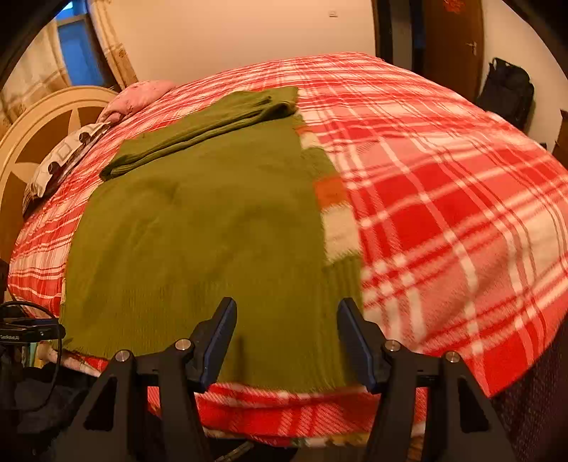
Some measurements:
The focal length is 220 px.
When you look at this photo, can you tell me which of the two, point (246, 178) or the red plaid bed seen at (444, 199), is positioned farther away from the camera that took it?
Point (246, 178)

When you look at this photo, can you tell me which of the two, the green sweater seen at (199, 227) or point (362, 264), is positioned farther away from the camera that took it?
The green sweater seen at (199, 227)

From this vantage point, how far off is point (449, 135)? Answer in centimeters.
19.1 centimeters

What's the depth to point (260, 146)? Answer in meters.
0.240 meters

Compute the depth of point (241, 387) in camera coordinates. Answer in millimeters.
122 millimeters

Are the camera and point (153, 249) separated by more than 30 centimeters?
Nope

